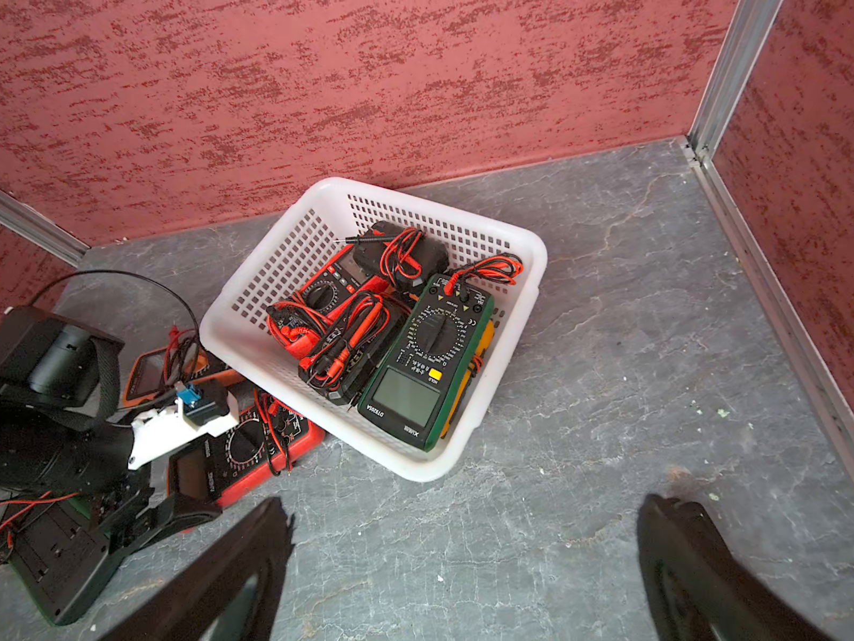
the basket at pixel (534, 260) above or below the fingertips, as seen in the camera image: above
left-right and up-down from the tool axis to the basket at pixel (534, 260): 7.8 cm right, 3.3 cm down
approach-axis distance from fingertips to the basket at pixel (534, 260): 29.8 cm
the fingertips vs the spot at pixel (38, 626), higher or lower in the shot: higher
